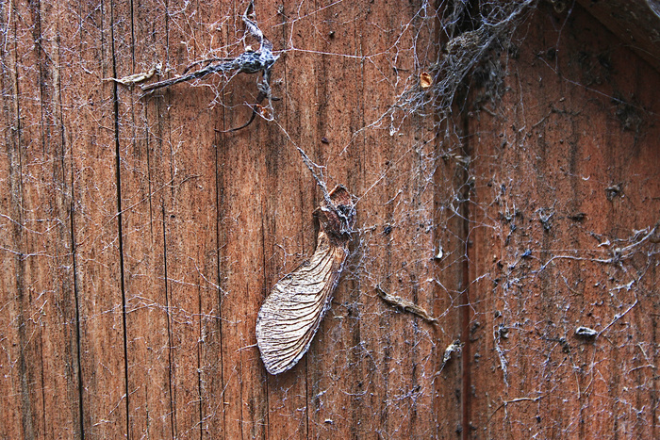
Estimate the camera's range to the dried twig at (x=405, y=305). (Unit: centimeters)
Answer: 8.6 cm
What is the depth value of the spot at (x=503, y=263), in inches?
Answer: 3.4 in
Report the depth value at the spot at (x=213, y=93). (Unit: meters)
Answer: 0.081 m
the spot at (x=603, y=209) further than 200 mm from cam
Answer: no
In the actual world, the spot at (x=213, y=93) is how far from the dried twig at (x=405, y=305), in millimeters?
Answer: 51 mm
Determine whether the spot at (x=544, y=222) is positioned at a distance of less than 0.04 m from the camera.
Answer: no
